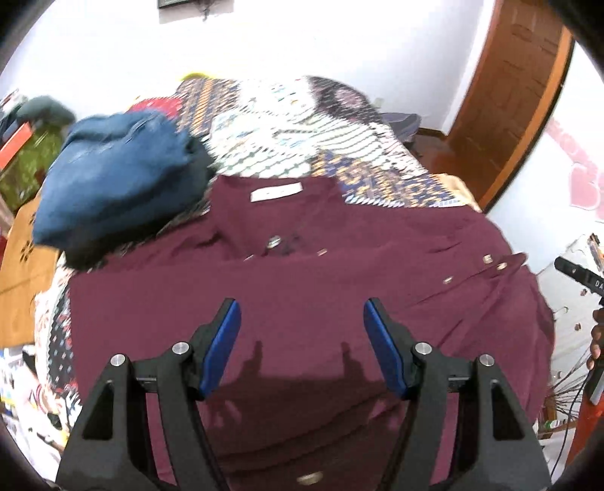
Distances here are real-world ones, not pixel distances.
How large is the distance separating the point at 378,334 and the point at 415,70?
6.302ft

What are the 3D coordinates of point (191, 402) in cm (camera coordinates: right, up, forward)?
(-3.3, -4.7, 5.1)

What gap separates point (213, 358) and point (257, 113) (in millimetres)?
535

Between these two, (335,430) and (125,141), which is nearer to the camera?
(335,430)

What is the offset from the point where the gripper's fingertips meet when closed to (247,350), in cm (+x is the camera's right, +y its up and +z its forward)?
(-4.9, -6.1, 5.9)

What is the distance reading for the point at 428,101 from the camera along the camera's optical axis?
1.47m

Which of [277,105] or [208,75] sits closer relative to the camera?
[277,105]

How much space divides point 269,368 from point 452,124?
234.2cm

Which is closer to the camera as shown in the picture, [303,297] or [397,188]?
[303,297]

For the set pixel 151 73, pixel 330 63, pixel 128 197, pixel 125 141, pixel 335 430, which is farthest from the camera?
pixel 330 63

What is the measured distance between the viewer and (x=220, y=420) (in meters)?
0.14

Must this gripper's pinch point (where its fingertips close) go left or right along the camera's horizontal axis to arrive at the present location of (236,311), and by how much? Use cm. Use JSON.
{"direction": "left", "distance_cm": 3.2}

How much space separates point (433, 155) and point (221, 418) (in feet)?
6.70

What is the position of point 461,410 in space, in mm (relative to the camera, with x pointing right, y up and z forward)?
(59, -61, 53)

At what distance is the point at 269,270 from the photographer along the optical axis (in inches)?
9.89

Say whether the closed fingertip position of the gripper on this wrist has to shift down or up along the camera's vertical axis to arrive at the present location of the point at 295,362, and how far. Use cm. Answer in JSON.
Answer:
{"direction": "down", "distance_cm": 7.0}

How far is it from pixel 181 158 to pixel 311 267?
0.608 ft

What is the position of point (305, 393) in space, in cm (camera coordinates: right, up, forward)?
(0.2, -12.3, 16.2)

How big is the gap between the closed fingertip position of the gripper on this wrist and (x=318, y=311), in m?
0.10

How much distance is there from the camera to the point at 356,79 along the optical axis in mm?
1237

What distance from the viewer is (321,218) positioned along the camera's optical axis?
0.982 ft

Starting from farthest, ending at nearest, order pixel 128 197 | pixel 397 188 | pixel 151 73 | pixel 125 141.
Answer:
pixel 151 73
pixel 397 188
pixel 125 141
pixel 128 197

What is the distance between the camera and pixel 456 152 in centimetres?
165.5

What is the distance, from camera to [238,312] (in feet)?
0.36

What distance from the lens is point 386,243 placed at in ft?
0.95

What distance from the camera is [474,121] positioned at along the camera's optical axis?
1355 millimetres

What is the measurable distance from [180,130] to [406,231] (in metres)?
0.48
